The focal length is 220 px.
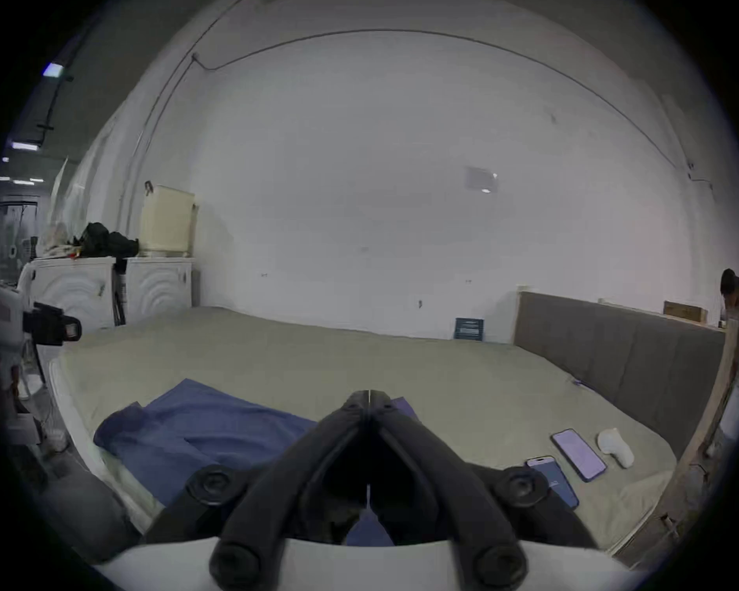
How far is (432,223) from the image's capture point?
1192mm

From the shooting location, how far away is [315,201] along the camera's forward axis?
4.071 ft

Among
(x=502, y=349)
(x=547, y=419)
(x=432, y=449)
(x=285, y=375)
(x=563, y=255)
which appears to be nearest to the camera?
(x=432, y=449)

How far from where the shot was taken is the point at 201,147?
1.27 m

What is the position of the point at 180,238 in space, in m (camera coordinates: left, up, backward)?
(1.377, 0.416, -1.212)

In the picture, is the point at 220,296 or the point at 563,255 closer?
the point at 563,255

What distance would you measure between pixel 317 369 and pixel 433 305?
2.580 feet

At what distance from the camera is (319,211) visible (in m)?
1.25

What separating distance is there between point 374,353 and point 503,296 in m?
0.87

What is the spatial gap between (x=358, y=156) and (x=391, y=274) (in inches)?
29.66

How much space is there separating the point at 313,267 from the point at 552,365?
1.31 m

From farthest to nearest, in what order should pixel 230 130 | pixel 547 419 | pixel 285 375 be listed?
pixel 230 130 → pixel 285 375 → pixel 547 419

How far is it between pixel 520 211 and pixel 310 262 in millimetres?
1342

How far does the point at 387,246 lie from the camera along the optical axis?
1.23m

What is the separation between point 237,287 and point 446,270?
134.6 centimetres

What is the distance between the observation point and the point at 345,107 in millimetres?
1153

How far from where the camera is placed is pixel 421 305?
1239 mm

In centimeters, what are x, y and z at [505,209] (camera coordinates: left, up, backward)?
(-83.3, 53.0, -113.4)

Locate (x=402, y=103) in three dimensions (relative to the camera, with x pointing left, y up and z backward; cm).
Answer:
(-21.7, 129.0, -112.0)

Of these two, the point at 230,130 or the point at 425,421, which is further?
the point at 230,130

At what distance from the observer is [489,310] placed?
3.934 ft

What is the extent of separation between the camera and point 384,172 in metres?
1.19

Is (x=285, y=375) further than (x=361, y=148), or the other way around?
(x=361, y=148)
